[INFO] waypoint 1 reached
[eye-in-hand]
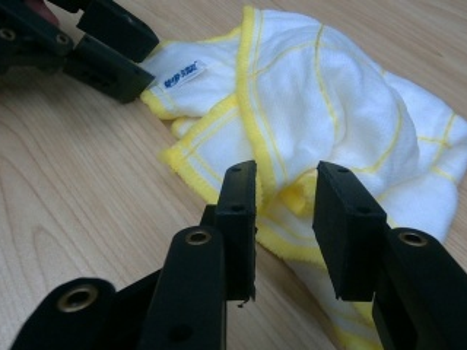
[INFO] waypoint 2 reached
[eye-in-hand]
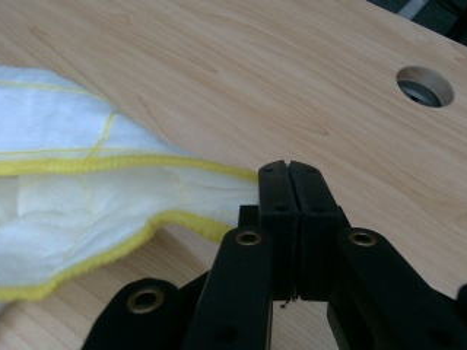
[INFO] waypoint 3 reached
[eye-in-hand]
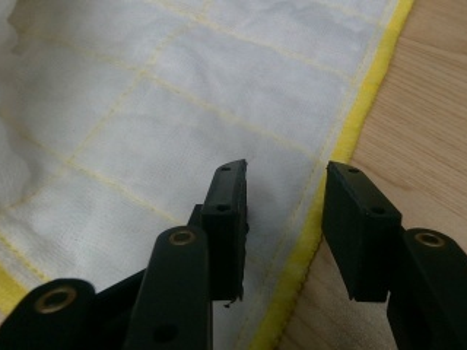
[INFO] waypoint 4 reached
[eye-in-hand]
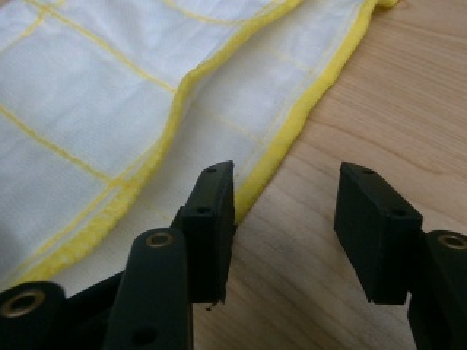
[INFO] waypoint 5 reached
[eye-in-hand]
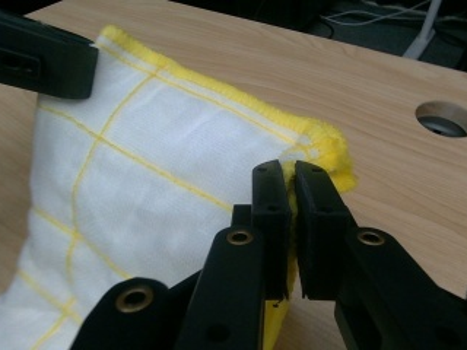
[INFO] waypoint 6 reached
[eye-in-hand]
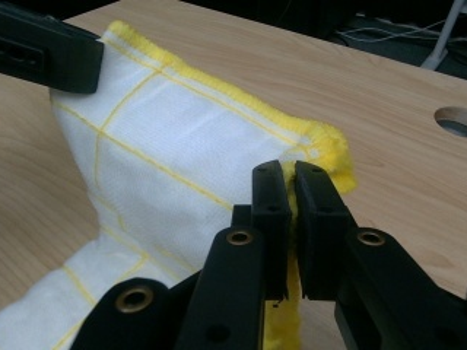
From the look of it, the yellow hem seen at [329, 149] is 95 mm from the camera.
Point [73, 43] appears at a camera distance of 128 mm.
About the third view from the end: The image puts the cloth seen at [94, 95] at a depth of 146 mm.
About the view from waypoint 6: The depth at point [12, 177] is 270 mm.
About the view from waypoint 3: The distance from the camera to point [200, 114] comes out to 132 mm.
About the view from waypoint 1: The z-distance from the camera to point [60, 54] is 150 mm.
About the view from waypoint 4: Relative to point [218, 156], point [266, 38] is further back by 33 mm.
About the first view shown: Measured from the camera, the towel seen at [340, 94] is 129 mm away.
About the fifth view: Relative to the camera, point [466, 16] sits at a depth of 1572 mm.
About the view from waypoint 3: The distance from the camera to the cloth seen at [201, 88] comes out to 138 mm.
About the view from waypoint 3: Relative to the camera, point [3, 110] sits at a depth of 138 mm.
